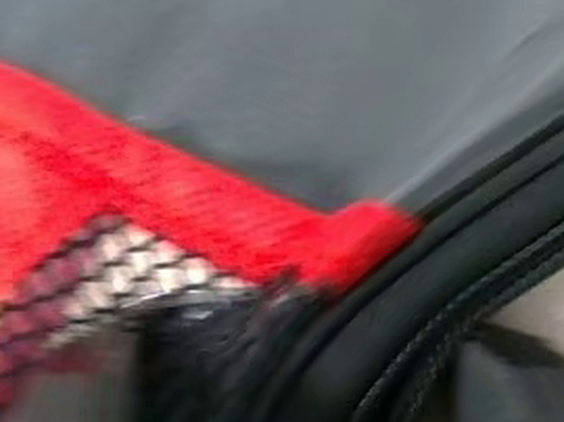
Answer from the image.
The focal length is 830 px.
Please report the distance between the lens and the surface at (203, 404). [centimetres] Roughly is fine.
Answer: About 8 centimetres from the camera.
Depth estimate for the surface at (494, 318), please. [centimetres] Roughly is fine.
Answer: Depth: 9 centimetres.
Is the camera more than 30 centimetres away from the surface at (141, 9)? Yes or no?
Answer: No
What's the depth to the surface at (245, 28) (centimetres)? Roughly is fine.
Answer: The surface at (245, 28) sits about 11 centimetres away.
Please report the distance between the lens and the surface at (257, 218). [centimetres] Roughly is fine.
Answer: Approximately 9 centimetres.
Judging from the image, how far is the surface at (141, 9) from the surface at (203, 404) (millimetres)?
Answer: Looks like 60 millimetres.
